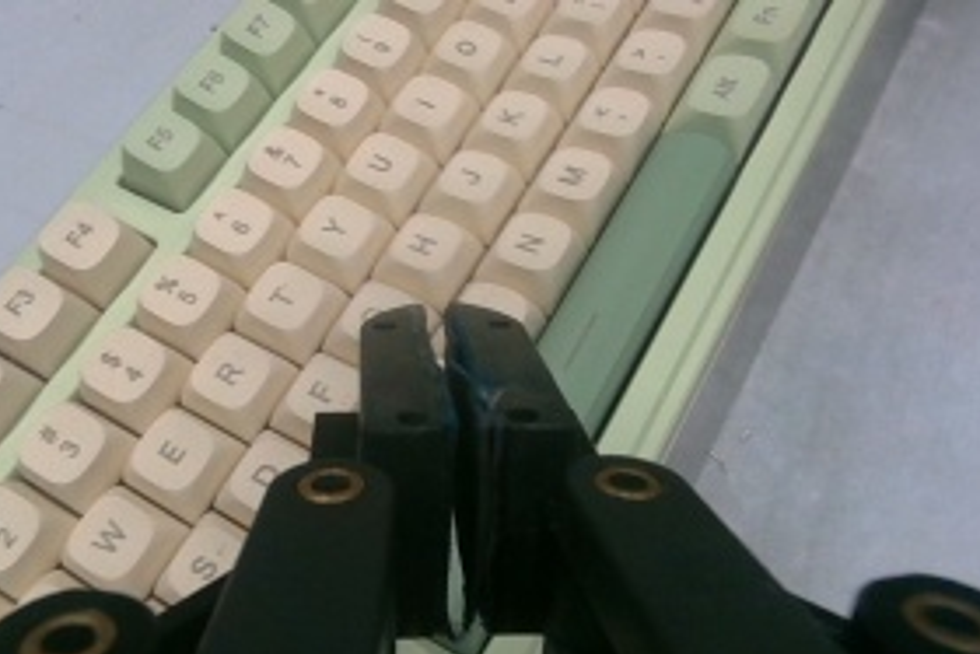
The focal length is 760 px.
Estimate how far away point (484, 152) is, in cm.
16.5
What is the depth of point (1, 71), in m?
0.247
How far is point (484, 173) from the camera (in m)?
0.159
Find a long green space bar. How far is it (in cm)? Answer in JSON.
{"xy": [631, 246], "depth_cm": 14.8}
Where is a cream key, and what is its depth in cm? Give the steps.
Position in the image: (232, 375)
Edges: (215, 420), (258, 348)
Size in pixels = √((258 − 215)² + (420 − 348)²) = 84 px
Real size ≈ 1.6 cm
Distance = focal length × real size ÷ size in pixels = 760 × 1.6 ÷ 84 = 14.5 cm
